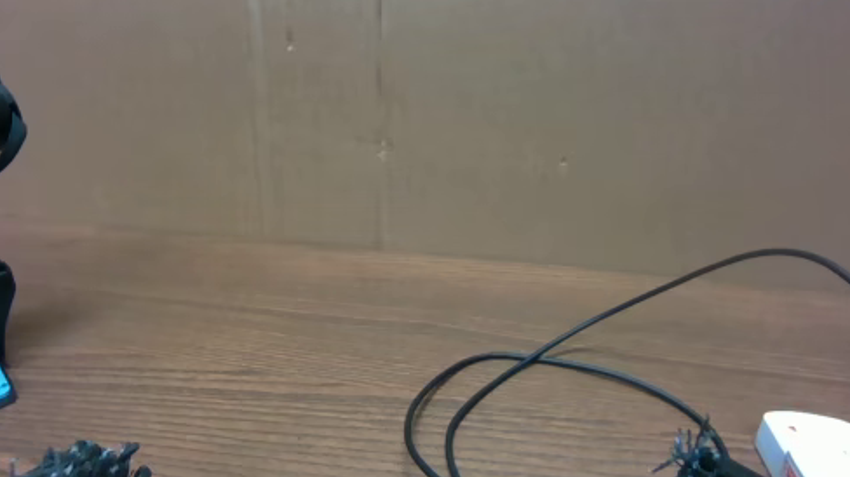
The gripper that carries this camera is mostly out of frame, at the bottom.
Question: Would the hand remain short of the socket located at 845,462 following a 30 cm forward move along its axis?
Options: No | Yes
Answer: No

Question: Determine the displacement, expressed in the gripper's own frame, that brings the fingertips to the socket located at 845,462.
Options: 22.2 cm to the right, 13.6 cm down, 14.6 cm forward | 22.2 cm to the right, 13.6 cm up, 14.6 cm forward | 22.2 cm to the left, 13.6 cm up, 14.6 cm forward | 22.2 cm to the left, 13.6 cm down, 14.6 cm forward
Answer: 22.2 cm to the right, 13.6 cm down, 14.6 cm forward

